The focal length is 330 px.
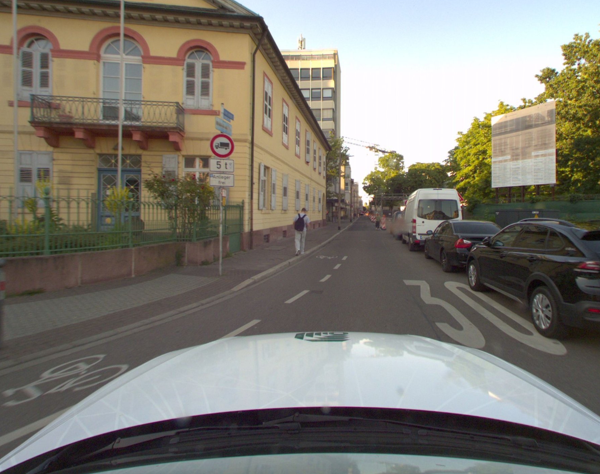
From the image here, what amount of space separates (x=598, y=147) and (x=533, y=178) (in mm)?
6914

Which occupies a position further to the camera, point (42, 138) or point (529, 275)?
point (42, 138)

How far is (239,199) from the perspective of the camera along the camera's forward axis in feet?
42.3

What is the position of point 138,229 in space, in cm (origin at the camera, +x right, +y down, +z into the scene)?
(-376, -20, 784)

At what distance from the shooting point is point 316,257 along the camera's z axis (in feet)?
39.0

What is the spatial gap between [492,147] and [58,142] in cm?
2936

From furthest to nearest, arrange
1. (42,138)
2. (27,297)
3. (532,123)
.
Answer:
(532,123), (42,138), (27,297)

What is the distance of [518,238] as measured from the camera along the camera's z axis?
5069mm

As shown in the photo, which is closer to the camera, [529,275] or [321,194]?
[529,275]

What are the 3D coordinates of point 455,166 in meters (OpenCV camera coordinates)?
(24.55, -10.97, 49.66)

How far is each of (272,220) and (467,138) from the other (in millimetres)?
41945

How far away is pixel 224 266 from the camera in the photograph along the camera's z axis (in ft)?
28.8

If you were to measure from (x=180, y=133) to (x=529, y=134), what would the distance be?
2544 cm

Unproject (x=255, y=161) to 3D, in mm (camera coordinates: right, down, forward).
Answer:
(-1879, -3211, 13920)

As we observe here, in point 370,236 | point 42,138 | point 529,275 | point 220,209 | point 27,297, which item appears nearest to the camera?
point 529,275

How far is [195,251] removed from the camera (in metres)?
9.38

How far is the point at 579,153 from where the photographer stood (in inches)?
1133

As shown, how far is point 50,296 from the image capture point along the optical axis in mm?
5841

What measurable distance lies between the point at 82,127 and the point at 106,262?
6964mm

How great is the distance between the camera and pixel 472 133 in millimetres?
45813

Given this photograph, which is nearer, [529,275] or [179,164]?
[529,275]

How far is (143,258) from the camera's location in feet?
26.1

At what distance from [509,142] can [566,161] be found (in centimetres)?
896
